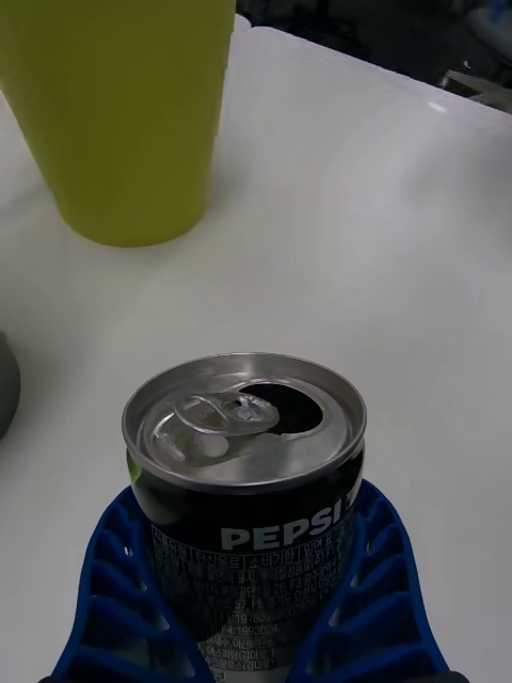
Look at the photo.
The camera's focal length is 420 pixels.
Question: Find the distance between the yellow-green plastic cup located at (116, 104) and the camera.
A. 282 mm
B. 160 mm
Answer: A

